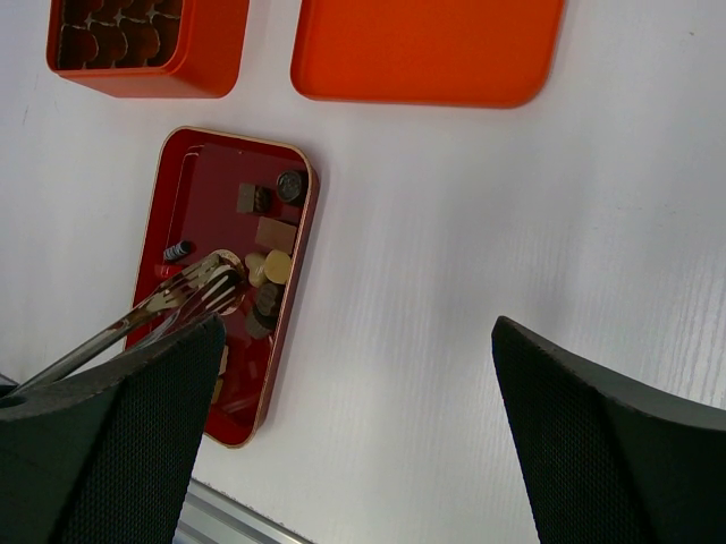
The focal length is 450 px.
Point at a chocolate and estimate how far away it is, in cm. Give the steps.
Pixel: (276, 265)
Endpoints: (273, 283), (281, 252)
Size in the image = √((281 − 273)² + (283 − 252)²) = 32 px
Real size ≈ 2.3 cm
Depth = focal length × real size / size in the image = 450 × 2.3 / 32 = 32.3 cm
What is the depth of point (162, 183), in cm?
38.9
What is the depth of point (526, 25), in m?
0.261
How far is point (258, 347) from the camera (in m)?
0.356
